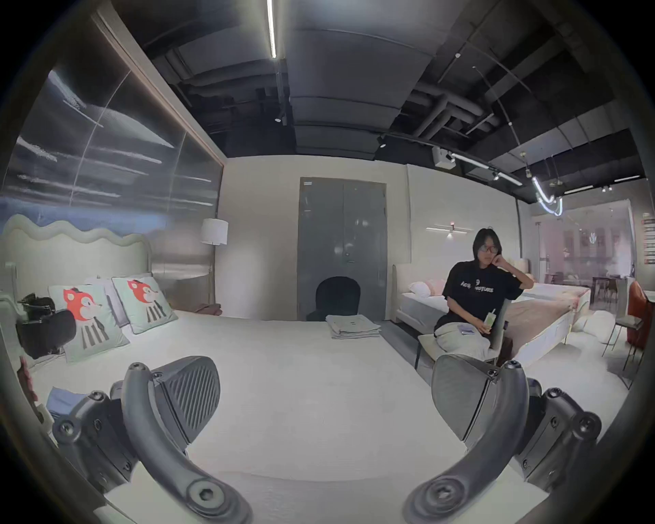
Question: Guess how far point (293, 147) is from the lens.
[A] 2.99m [B] 8.19m [C] 4.95m
Answer: [A] 2.99m

Question: From the camera, how far is point (420, 189)?
[A] 13.75m [B] 6.58m [C] 1.50m [D] 3.14m
Answer: [D] 3.14m

Question: Estimate the true distance between point (450, 235) and point (295, 274).
[A] 2.90m [B] 4.23m [C] 1.36m [D] 1.99m
Answer: [A] 2.90m

Question: Now find how far point (311, 255) is from point (293, 147).
[A] 1.95m [B] 0.92m [C] 4.11m
Answer: [A] 1.95m

